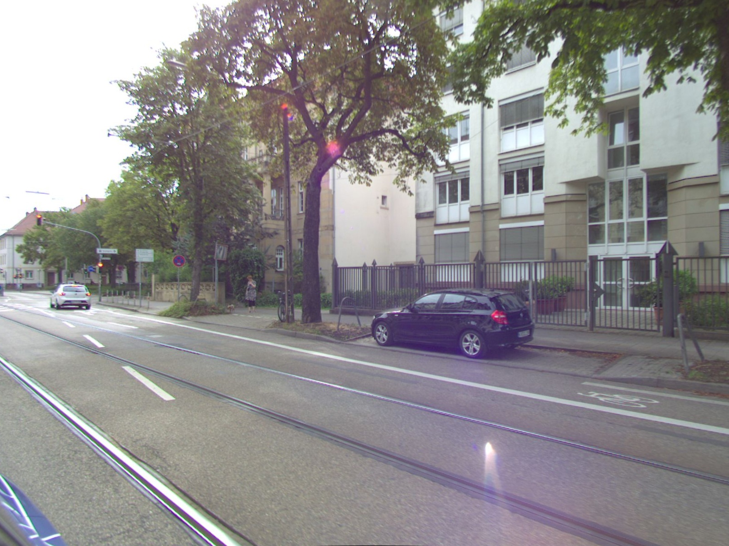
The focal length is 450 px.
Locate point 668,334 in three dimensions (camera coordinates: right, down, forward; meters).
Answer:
(7.94, 1.57, 11.70)

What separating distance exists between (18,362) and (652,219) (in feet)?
64.9

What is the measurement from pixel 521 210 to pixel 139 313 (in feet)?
70.6

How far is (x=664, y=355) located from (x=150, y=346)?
1168 cm

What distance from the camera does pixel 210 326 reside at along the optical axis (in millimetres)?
18417

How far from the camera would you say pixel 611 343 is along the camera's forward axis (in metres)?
10.5

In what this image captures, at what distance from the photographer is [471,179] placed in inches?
866

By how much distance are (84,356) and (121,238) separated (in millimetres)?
41979

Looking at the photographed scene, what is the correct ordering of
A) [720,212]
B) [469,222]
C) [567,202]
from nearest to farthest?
[720,212] → [567,202] → [469,222]

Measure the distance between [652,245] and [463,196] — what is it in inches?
383

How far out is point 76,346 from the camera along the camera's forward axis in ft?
37.6

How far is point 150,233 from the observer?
4499 cm

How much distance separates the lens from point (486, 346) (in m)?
9.32

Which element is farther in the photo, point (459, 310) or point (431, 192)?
point (431, 192)

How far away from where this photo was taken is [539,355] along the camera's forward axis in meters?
9.96

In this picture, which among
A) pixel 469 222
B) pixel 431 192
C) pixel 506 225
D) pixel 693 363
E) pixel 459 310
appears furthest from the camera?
pixel 431 192

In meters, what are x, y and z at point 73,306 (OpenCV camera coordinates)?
(-16.41, 1.86, 26.01)

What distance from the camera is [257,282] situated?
1000 inches

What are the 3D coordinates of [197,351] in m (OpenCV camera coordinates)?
(-3.85, 1.75, 10.55)

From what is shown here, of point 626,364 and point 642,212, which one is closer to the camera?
point 626,364

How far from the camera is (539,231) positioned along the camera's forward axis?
19.6 metres

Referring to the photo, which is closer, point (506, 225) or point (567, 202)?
point (567, 202)

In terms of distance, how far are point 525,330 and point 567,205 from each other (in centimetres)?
1136
